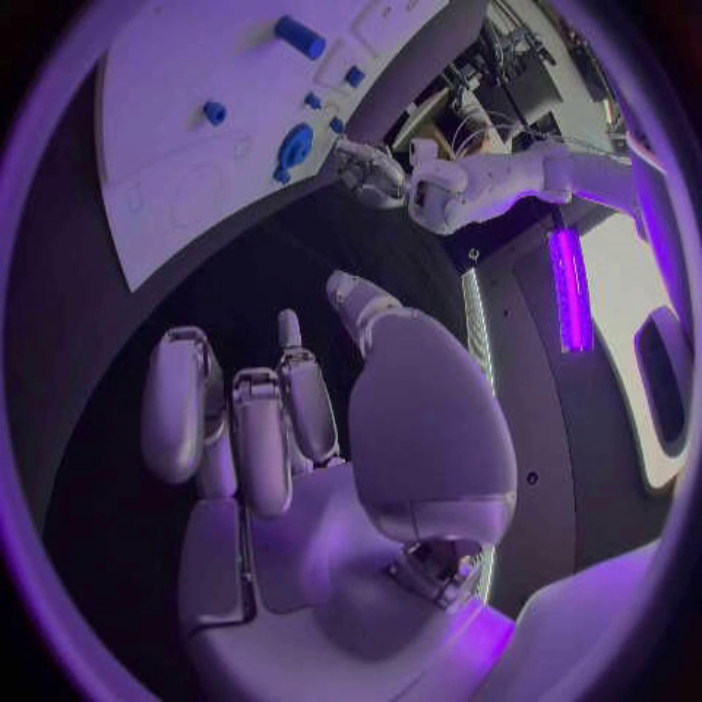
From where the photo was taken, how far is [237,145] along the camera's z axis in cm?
14.0

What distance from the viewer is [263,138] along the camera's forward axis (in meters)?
0.163
